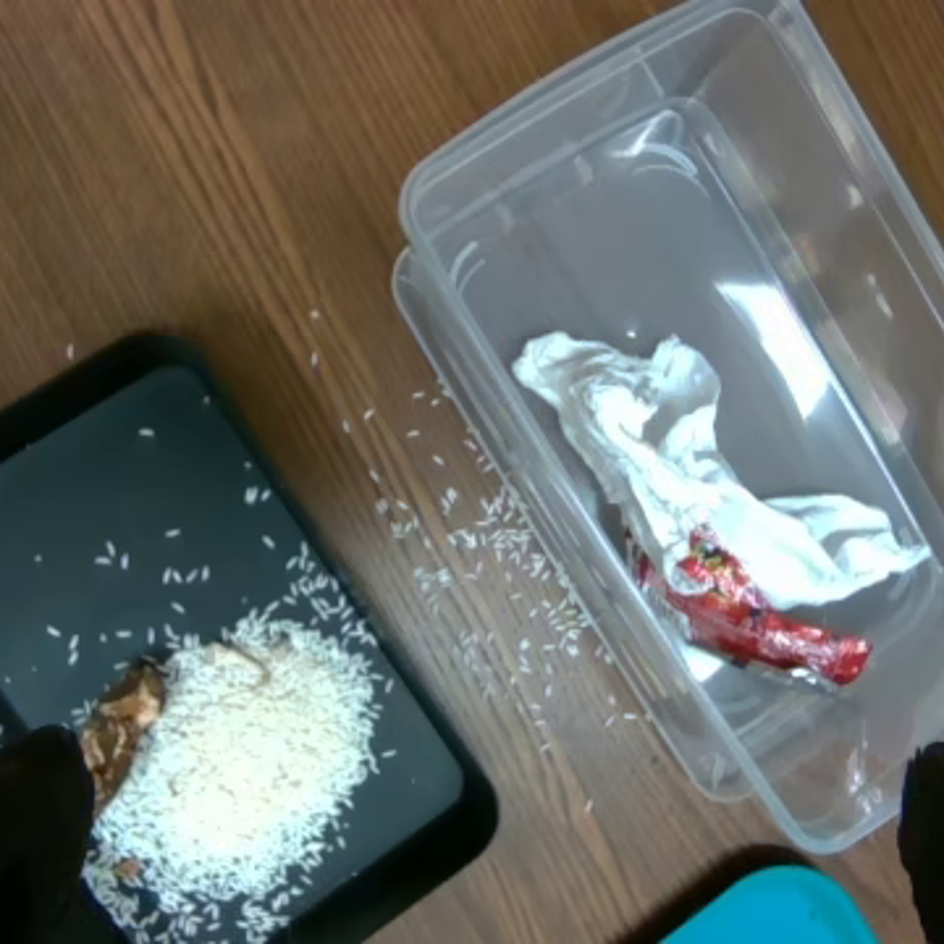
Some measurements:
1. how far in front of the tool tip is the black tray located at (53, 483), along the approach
0.266 m
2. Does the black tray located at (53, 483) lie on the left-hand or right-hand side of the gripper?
left
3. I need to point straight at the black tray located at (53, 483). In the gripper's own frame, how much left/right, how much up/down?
left: 0.200 m, down: 0.097 m
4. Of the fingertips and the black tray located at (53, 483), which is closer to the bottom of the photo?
the fingertips
